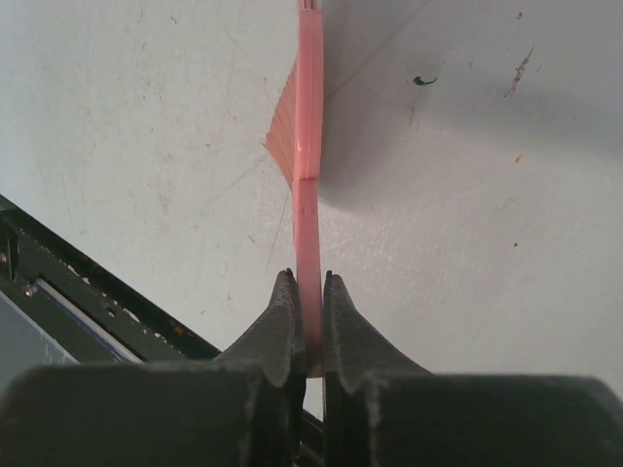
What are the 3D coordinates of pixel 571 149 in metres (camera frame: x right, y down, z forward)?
(0.121, -0.039, 0.191)

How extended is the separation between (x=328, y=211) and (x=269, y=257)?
0.207 ft

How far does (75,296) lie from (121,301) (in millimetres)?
80

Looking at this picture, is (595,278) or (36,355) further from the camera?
(36,355)

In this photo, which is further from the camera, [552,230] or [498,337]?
[498,337]

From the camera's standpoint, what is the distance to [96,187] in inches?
15.58

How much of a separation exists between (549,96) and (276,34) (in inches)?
6.23

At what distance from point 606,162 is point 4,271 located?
2.062ft

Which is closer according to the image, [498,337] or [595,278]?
[595,278]

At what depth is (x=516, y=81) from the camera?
0.20 meters

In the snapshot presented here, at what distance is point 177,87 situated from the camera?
31.1 cm

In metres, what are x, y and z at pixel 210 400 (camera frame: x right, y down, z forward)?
(-0.008, 0.013, 0.033)

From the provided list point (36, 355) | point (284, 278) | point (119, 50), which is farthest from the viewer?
point (36, 355)

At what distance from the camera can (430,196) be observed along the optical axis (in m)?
0.23

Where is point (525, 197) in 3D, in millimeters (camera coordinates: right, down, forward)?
(107, -18, 207)

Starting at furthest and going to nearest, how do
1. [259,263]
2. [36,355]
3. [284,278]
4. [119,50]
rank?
[36,355]
[119,50]
[259,263]
[284,278]

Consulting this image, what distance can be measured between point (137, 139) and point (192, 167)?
0.210 ft

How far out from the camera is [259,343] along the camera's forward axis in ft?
0.28

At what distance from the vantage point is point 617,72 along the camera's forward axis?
176mm

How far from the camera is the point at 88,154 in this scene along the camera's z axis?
0.39 m

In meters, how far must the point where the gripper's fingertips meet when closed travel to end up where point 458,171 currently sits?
0.12

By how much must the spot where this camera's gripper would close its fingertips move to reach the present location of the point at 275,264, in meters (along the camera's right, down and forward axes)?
(-0.027, 0.005, 0.155)

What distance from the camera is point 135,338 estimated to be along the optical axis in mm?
422

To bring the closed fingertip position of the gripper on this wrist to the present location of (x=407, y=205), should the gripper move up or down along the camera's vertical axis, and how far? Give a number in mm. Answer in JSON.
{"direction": "up", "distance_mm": 33}

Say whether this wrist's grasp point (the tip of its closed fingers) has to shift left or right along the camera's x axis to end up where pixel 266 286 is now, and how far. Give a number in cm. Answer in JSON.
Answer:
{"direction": "left", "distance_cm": 3.5}

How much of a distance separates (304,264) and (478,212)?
0.12 metres

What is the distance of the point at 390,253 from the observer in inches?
10.00
